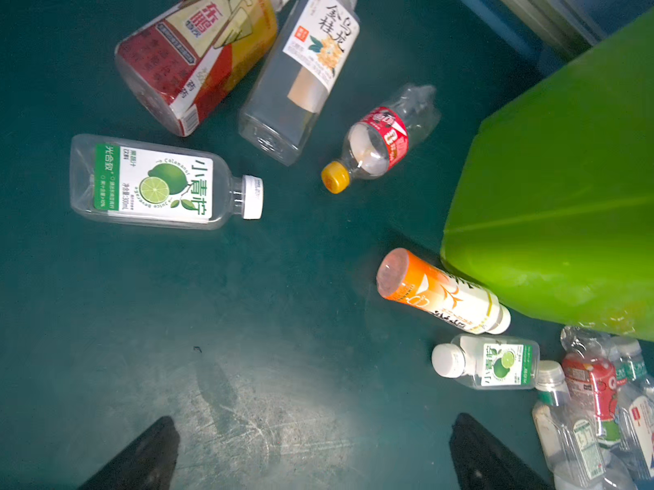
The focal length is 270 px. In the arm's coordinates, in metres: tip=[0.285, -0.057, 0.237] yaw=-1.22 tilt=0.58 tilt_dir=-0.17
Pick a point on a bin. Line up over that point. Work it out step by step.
Bin: at (585, 191)
Going straight down, the gripper lands at: (247, 322)
Gap right in the picture ≈ 0.258 m
Gap up in the picture ≈ 0.114 m
Picture right, in the arm's axes = (cos(yaw), sin(yaw)) = (cos(-1.22), sin(-1.22)) = (0.344, -0.939)
Picture up, in the arm's axes = (-sin(yaw), cos(yaw)) = (0.939, 0.344)
Move = gap right * picture right + gap up * picture up = 0.258 * (0.344, -0.939) + 0.114 * (0.939, 0.344) = (0.196, -0.203) m
Target = tip + move = (0.285, -0.057) + (0.196, -0.203) = (0.481, -0.260) m
Length of the move = sqrt(0.196^2 + (-0.203)^2) = 0.282 m
Lined up already (within 0.02 m)? 0.282 >= 0.02, so no
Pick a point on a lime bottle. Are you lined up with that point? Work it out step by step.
Lime bottle: at (164, 182)
Going straight down, the gripper lands at: (247, 322)
Gap right in the picture ≈ -0.077 m
Gap up in the picture ≈ 0.126 m
Picture right, in the arm's axes = (cos(yaw), sin(yaw)) = (cos(-1.22), sin(-1.22)) = (0.344, -0.939)
Picture up, in the arm's axes = (-sin(yaw), cos(yaw)) = (0.939, 0.344)
Move = gap right * picture right + gap up * picture up = -0.077 * (0.344, -0.939) + 0.126 * (0.939, 0.344) = (0.092, 0.116) m
Target = tip + move = (0.285, -0.057) + (0.092, 0.116) = (0.377, 0.059) m
Length of the move = sqrt(0.092^2 + 0.116^2) = 0.148 m
Lined up (within 0.02 m)? 0.148 >= 0.02, so no
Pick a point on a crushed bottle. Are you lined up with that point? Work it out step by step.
Crushed bottle: at (378, 146)
Going straight down, the gripper lands at: (247, 322)
Gap right in the picture ≈ 0.130 m
Gap up in the picture ≈ 0.177 m
Picture right, in the arm's axes = (cos(yaw), sin(yaw)) = (cos(-1.22), sin(-1.22)) = (0.344, -0.939)
Picture up, in the arm's axes = (-sin(yaw), cos(yaw)) = (0.939, 0.344)
Move = gap right * picture right + gap up * picture up = 0.130 * (0.344, -0.939) + 0.177 * (0.939, 0.344) = (0.211, -0.061) m
Target = tip + move = (0.285, -0.057) + (0.211, -0.061) = (0.496, -0.118) m
Length of the move = sqrt(0.211^2 + (-0.061)^2) = 0.220 m
Lined up (within 0.02 m)? 0.220 >= 0.02, so no
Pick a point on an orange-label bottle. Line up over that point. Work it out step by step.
Orange-label bottle: at (440, 297)
Going straight down, the gripper lands at: (247, 322)
Gap right in the picture ≈ 0.210 m
Gap up in the picture ≈ 0.024 m
Picture right, in the arm's axes = (cos(yaw), sin(yaw)) = (cos(-1.22), sin(-1.22)) = (0.344, -0.939)
Picture up, in the arm's axes = (-sin(yaw), cos(yaw)) = (0.939, 0.344)
Move = gap right * picture right + gap up * picture up = 0.210 * (0.344, -0.939) + 0.024 * (0.939, 0.344) = (0.095, -0.189) m
Target = tip + move = (0.285, -0.057) + (0.095, -0.189) = (0.380, -0.246) m
Length of the move = sqrt(0.095^2 + (-0.189)^2) = 0.212 m
Lined up already (within 0.02 m)? 0.212 >= 0.02, so no
